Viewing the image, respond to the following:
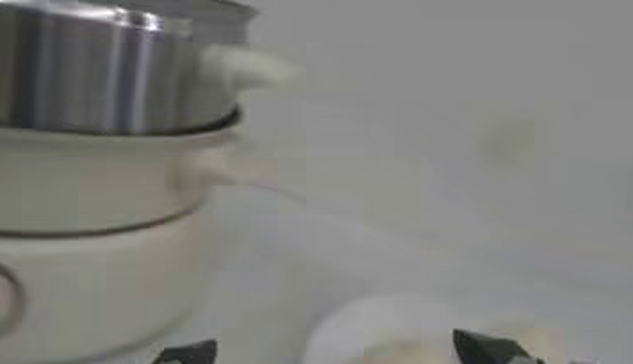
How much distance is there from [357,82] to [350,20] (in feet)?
0.228

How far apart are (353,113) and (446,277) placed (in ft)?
0.719

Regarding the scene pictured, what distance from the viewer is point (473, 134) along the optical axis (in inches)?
26.10

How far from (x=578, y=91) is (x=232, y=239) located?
15.76 inches

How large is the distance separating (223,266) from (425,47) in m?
0.328

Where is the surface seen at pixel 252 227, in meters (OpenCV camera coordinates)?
(-0.073, 0.051, 0.659)

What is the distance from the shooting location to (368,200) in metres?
0.697

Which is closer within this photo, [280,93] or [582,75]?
[582,75]

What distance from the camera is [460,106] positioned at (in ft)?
2.169

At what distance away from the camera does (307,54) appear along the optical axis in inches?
27.05

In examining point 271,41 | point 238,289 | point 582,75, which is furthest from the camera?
point 271,41

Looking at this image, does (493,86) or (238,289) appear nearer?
(238,289)

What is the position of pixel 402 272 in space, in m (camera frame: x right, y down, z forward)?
(0.099, 0.105, 0.681)

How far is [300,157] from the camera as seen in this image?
70.6 centimetres

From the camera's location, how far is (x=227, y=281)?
524 millimetres

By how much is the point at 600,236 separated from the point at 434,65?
264 mm

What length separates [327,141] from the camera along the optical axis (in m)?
0.697

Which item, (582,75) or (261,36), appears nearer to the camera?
(582,75)

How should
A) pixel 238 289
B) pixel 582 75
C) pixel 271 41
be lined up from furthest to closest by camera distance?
pixel 271 41
pixel 582 75
pixel 238 289

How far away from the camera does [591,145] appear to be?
2.098 ft

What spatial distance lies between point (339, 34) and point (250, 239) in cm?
25.3

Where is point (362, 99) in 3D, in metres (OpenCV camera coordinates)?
(0.053, -0.095, 0.682)

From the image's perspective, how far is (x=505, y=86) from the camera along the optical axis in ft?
2.128
